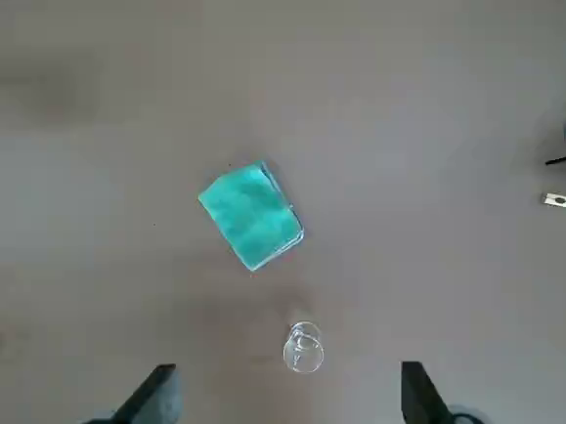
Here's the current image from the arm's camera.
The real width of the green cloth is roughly 11 centimeters.
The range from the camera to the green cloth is 59 centimeters.
